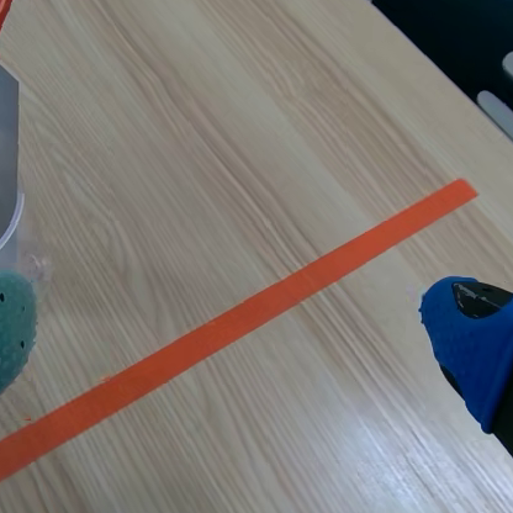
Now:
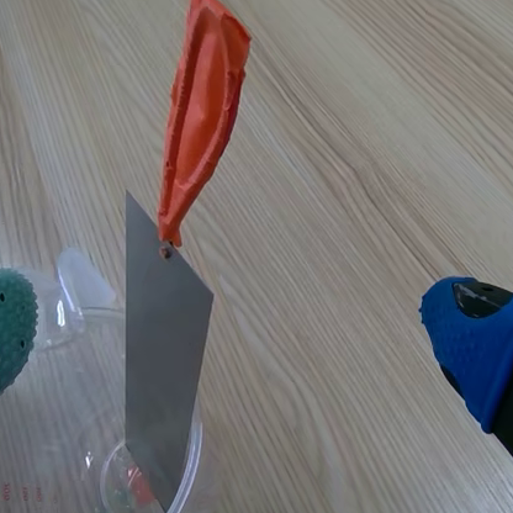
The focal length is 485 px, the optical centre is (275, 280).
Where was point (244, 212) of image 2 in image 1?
[73, 104]
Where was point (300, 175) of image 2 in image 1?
[118, 79]
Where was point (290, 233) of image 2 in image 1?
[109, 120]
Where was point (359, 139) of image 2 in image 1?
[166, 55]
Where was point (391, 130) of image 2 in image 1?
[191, 50]
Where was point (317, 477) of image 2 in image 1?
[123, 275]
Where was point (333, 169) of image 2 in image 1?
[145, 76]
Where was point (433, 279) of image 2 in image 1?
[212, 151]
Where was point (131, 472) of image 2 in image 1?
out of view
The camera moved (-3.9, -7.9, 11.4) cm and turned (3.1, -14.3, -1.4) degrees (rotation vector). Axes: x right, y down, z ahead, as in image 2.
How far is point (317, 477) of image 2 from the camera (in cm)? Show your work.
Same point in image 1: (123, 275)
Lens distortion: small
Without the rotation = (123, 275) rotated by (-3.1, 14.3, 1.4) degrees = (249, 299)
Disparity in y = 299 - 477 = -178 px
Pixels from centre = 299 - 280 = 19 px
Depth = (focal length * move down - pixels from centre * move ahead) / disparity = (485 * (-7.9) - 19 * 11.4) / (-178) = (-3831.5 - 216.6) / (-178) = -4048.1 / (-178) = 22.7 cm
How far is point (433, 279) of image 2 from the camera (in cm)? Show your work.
Same point in image 1: (212, 151)
Lens distortion: small
Without the rotation = (212, 151) rotated by (-3.1, 14.3, 1.4) degrees = (337, 179)
Disparity in y = 179 - 279 = -100 px
Pixels from centre = 179 - 280 = -101 px
Depth = (focal length * move down - pixels from centre * move ahead) / disparity = (485 * (-7.9) - (-101) * 11.4) / (-100) = (-3831.5 - (-1151.4)) / (-100) = -2680.1 / (-100) = 26.8 cm
